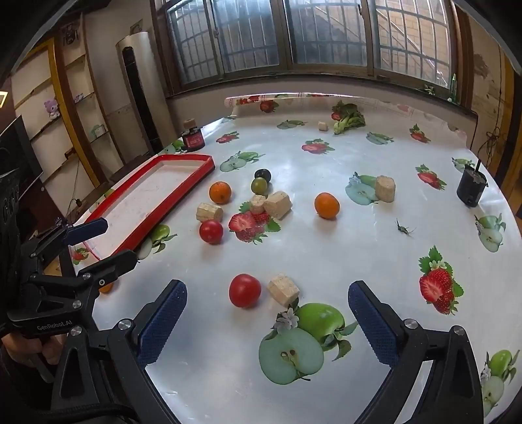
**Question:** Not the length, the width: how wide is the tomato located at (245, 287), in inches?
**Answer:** Close to 1.2 inches.

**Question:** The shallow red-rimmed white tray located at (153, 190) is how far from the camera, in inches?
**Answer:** Approximately 15.3 inches.

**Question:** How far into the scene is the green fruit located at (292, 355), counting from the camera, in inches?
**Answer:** The camera is 6.0 inches from the green fruit located at (292, 355).

